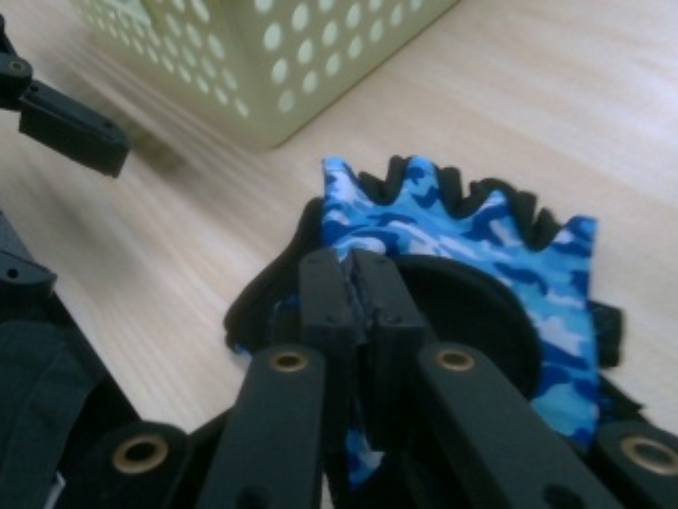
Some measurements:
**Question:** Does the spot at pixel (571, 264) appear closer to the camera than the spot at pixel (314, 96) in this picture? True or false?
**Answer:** True

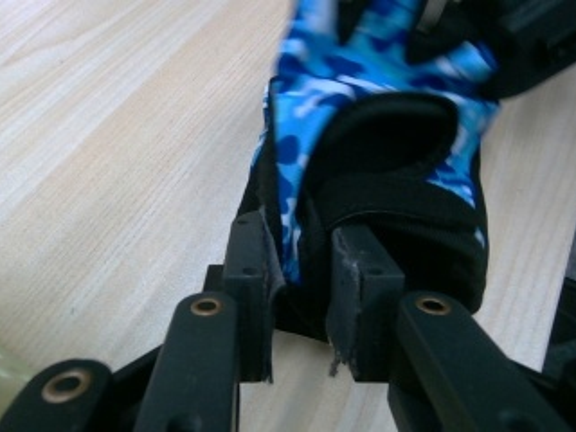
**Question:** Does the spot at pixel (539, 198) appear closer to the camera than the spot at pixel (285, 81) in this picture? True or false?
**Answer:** False

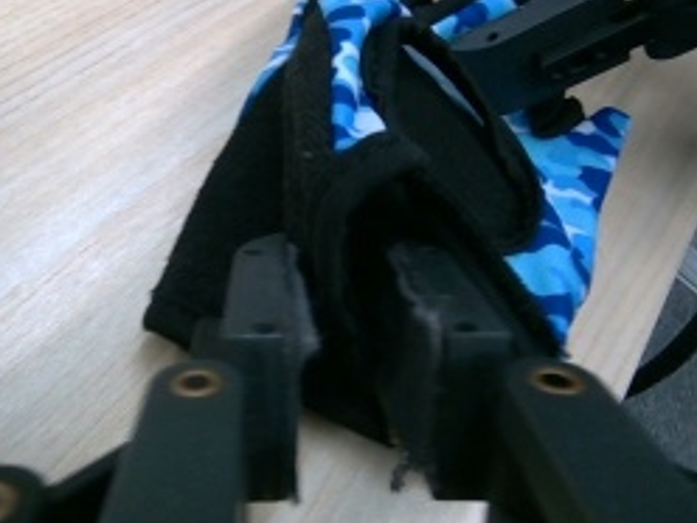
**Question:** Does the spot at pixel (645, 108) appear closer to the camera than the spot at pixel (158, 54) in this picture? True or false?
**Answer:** False

